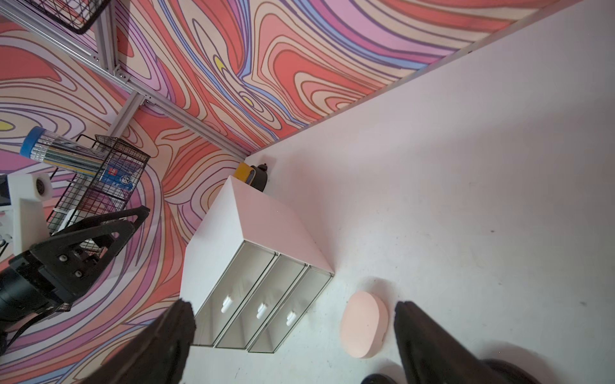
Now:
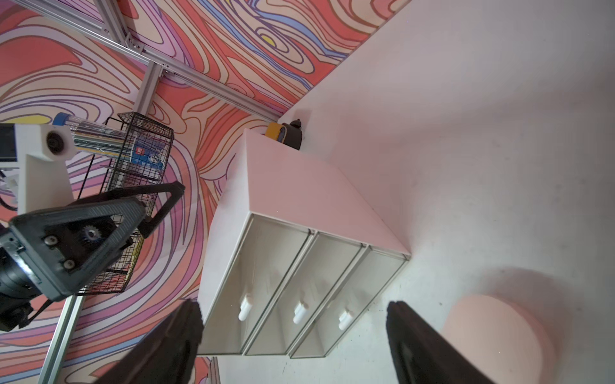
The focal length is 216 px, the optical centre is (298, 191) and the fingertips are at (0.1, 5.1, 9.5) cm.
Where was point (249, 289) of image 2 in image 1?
[230, 291]
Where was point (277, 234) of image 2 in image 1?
[251, 254]
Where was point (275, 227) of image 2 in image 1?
[251, 249]
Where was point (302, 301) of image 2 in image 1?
[264, 302]
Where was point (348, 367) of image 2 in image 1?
[290, 357]
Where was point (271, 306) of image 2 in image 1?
[242, 306]
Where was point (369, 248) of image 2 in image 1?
[309, 267]
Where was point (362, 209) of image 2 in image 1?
[307, 242]
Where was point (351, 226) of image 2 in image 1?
[300, 251]
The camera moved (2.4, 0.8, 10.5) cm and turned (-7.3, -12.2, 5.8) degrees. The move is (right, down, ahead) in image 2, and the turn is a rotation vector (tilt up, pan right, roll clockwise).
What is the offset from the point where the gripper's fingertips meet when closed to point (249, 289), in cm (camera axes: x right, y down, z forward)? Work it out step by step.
Same point in image 1: (230, 291)
Lens distortion: small
Corrected for the turn = (230, 291) rotated by (7.3, 12.2, -5.8) degrees = (288, 260)
Shift in x = 288 - 249 = 39 px
Pixels from centre = 288 - 298 = -10 px
Depth = (focal length × move right - pixels from centre × move ahead) / shift = (216 × 2.4 - (-10) × 10.5) / 39 = (518.4 - (-105)) / 39 = 623.4 / 39 = 16.0 cm
Right of the camera ≈ -3.6 cm
Down from the camera ≈ 6.8 cm
From the fingertips = (right, down, depth) - fingertips = (-3.6, 6.8, 16.0) - (0.1, 5.1, 9.5) = (-3.7, 1.7, 6.5) cm
Between the fingers? no
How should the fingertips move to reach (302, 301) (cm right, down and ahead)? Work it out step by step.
Same point in image 1: (264, 302)
Lens distortion: small, but non-square pixels can throw off triangulation
Depth ≈ 18.4 cm
Right of the camera ≈ 0.4 cm
Down from the camera ≈ 8.7 cm
From the fingertips = (right, down, depth) - fingertips = (0.4, 8.7, 18.4) - (0.1, 5.1, 9.5) = (0.3, 3.6, 8.9) cm
Between the fingers? no
